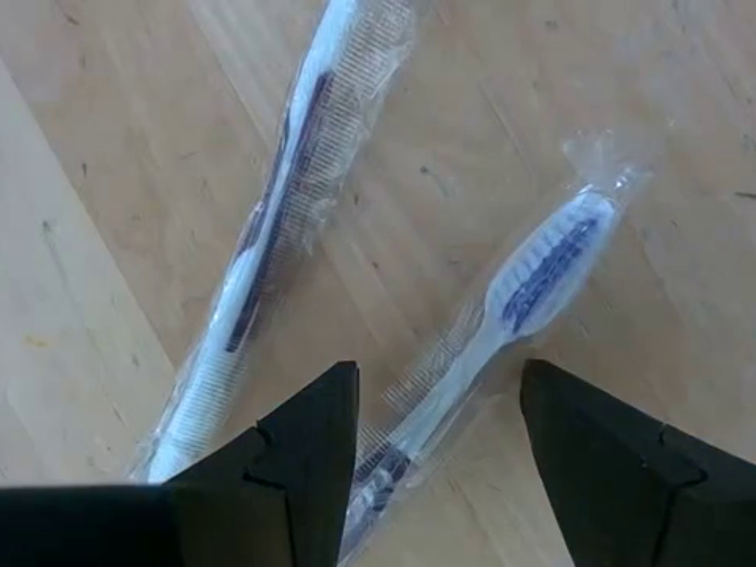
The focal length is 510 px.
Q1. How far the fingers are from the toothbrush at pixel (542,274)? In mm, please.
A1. 31 mm

